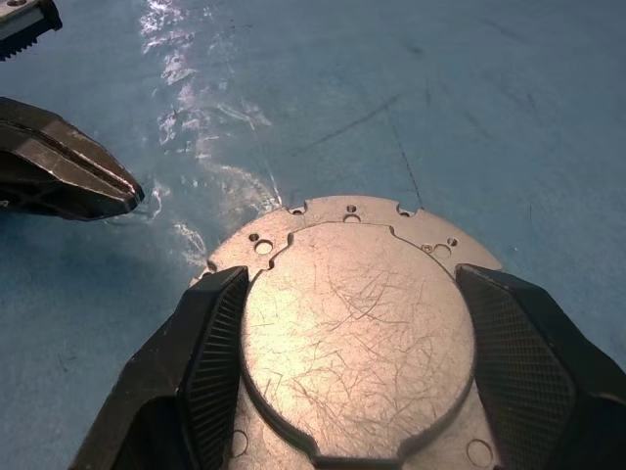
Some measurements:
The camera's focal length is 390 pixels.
[request] Which object has the greater depth, the surface at column 337, row 75 or the surface at column 371, row 420? Tell me briefly.
[reply] The farther one is the surface at column 337, row 75.
[request] Which object has the greater depth, the surface at column 352, row 45 or the surface at column 219, row 165? Tell me briefly.
[reply] The farther one is the surface at column 352, row 45.
[request] Which object has the greater depth, the surface at column 79, row 197 or the surface at column 562, row 120? Tell me briefly.
[reply] The farther one is the surface at column 562, row 120.
[request] Quick one: depth of the surface at column 483, row 169? Tell me briefly.
[reply] The surface at column 483, row 169 sits about 18.2 cm away.
